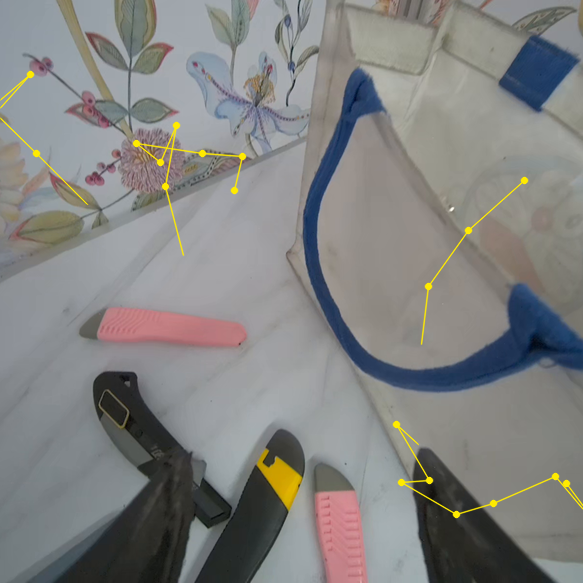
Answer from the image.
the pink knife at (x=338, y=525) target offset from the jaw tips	3 cm right, then 18 cm down, then 8 cm forward
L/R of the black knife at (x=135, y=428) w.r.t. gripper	left
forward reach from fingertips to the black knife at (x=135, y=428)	13 cm
